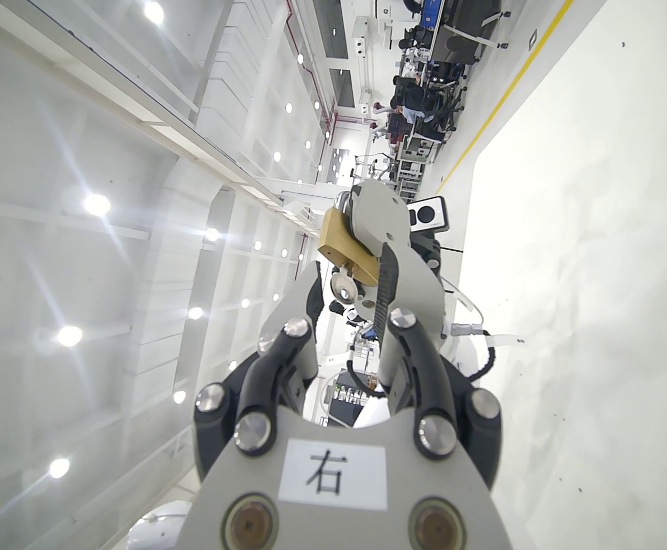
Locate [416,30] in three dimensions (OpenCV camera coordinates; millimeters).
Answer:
(1053, -3089, 2810)

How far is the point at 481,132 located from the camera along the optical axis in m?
2.50

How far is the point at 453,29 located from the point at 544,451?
10.657 ft

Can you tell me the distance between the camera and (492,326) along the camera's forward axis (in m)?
0.42

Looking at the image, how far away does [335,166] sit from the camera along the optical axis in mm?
6404

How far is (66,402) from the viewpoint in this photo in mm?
2628

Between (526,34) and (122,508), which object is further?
(122,508)

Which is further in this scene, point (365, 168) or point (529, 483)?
point (365, 168)

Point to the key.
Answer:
(344,288)

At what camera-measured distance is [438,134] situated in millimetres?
3990

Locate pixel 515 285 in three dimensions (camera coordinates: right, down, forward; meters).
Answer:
(0.271, 0.016, 0.365)

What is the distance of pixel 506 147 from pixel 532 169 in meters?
0.12

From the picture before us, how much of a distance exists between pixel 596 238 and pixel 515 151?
252 millimetres

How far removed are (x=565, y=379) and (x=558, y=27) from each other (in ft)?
7.16

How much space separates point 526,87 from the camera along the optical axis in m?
1.62

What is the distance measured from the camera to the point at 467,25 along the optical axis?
204.5cm

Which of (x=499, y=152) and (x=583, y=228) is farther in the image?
(x=499, y=152)

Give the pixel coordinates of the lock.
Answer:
(344, 244)

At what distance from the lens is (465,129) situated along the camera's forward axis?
3102 mm
